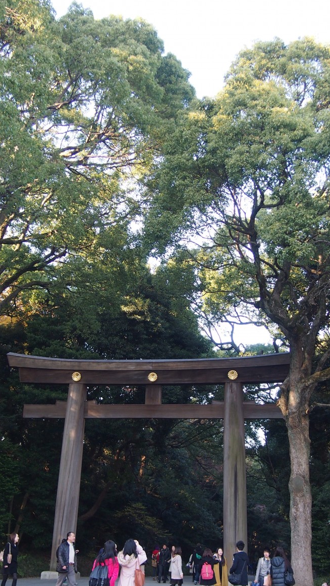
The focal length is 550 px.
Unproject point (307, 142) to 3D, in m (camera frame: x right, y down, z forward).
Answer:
(2.81, -2.96, 11.00)

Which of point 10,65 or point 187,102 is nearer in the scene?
point 10,65

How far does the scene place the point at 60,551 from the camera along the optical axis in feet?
29.2

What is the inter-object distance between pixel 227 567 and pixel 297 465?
3137 millimetres

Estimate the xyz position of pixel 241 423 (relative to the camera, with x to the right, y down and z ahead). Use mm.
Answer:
(1897, 3219, 13666)

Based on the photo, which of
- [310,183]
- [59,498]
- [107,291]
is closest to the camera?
[310,183]

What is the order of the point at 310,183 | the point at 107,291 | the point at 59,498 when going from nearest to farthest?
the point at 310,183 → the point at 59,498 → the point at 107,291

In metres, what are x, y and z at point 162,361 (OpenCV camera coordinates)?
(-0.06, 1.81, 14.52)

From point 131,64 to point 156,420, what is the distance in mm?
12251

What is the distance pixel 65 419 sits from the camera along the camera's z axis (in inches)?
578

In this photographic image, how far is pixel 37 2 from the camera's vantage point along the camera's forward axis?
13149 millimetres

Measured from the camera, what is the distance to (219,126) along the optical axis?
12.2 m

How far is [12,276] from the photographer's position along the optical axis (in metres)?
16.5

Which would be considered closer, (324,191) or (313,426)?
(324,191)

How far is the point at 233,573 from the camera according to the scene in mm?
8983

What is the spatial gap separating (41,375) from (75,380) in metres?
1.08

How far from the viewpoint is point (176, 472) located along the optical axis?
23.7 meters

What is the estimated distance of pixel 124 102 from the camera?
1519 cm

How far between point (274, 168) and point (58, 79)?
7.04m

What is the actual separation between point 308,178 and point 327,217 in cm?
89

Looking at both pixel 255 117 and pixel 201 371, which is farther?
pixel 201 371

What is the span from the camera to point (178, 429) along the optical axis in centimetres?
2311

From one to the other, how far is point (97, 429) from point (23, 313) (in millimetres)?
5553
